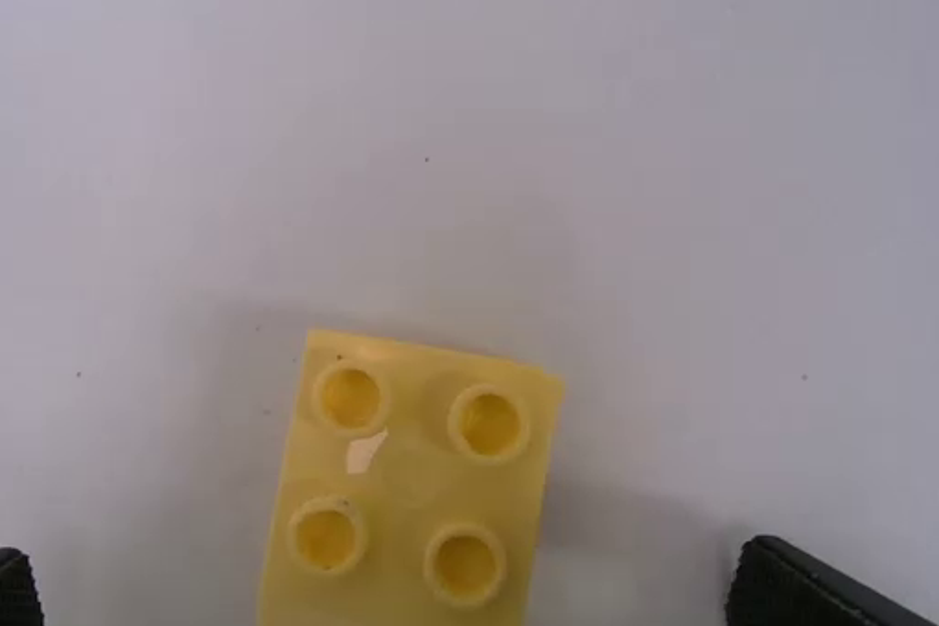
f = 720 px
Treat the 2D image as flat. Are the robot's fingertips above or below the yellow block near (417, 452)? below
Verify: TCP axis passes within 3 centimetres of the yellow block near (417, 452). yes
